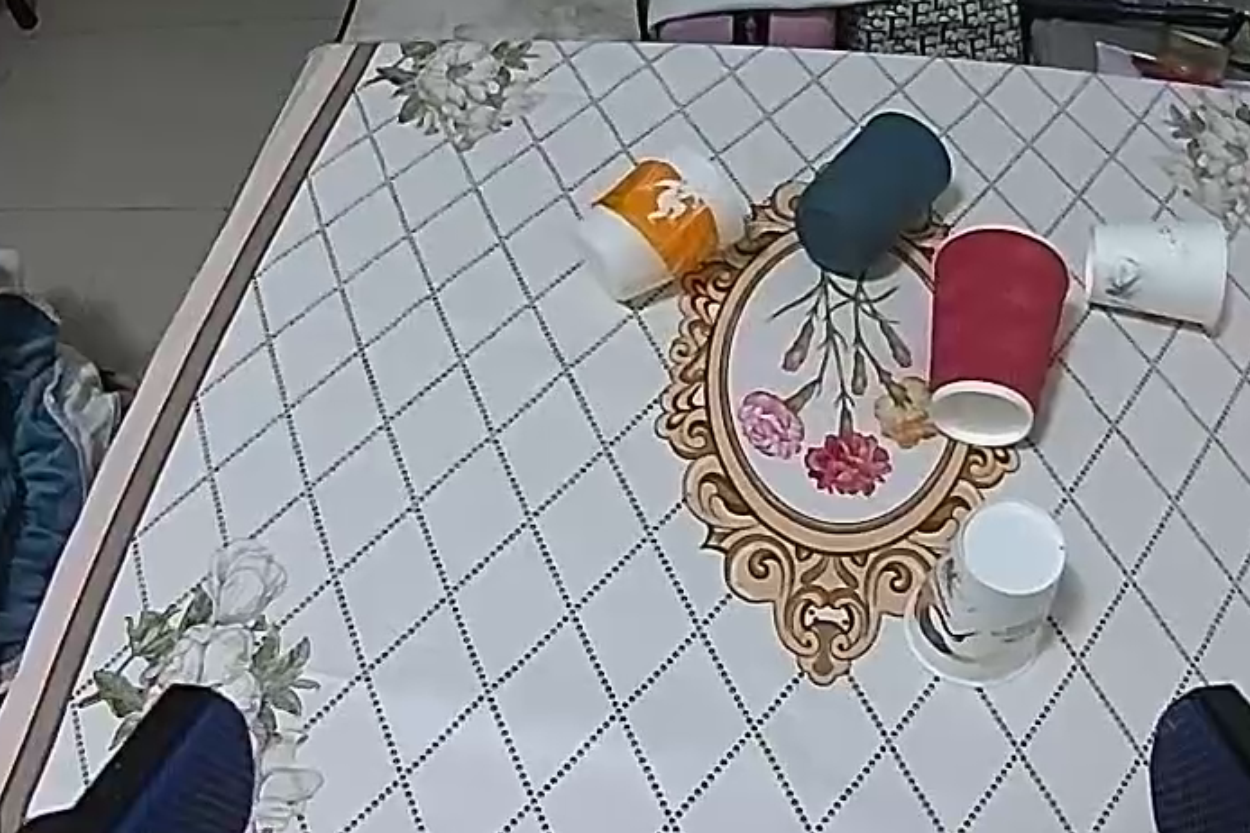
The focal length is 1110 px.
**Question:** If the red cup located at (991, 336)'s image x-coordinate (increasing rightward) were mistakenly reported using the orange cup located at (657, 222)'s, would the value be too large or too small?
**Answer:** Too small.

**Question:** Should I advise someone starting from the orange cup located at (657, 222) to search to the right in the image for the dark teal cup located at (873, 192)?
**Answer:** Yes.

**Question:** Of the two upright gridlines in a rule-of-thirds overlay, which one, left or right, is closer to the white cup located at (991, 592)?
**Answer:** Right.

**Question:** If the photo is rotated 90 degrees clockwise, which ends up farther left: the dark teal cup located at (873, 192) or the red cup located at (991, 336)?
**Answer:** The red cup.

